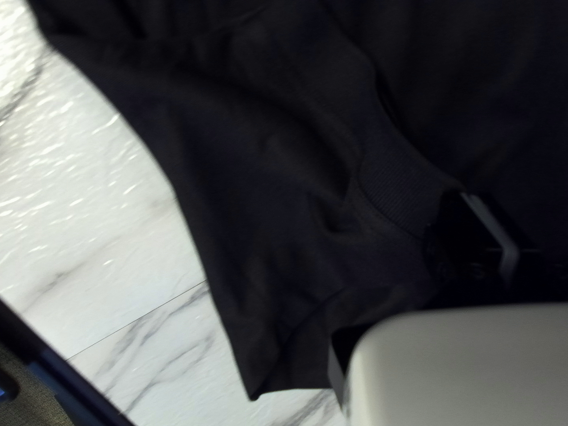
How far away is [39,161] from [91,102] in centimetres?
4.0

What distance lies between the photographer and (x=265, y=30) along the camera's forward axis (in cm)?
20.4

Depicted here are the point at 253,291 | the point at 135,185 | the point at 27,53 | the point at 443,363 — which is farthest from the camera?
the point at 253,291

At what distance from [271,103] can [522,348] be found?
17.3cm

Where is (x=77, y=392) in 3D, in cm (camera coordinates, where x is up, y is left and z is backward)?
(-11.4, 13.1, -27.0)

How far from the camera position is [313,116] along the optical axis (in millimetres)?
219

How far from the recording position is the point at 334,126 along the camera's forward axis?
21.9 centimetres

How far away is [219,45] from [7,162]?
4.64 inches

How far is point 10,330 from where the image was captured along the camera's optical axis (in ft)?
0.80

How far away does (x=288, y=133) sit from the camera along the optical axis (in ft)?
0.70

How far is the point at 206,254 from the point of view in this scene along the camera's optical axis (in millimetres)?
235

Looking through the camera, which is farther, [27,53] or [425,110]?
[425,110]

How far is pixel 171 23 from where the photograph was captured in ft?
0.65

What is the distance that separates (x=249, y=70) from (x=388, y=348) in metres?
0.17

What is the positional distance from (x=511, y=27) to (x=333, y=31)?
0.333ft

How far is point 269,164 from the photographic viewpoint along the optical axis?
0.718 ft

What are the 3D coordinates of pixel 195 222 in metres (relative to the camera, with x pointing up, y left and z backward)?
(-0.005, 0.048, -0.228)

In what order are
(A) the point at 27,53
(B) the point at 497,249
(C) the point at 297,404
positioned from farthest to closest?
1. (C) the point at 297,404
2. (A) the point at 27,53
3. (B) the point at 497,249

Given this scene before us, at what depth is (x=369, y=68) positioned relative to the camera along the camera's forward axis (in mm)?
213

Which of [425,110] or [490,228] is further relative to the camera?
[425,110]

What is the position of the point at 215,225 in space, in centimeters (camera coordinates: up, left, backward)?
(-0.7, 3.7, -23.1)

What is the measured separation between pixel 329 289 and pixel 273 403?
0.10 m
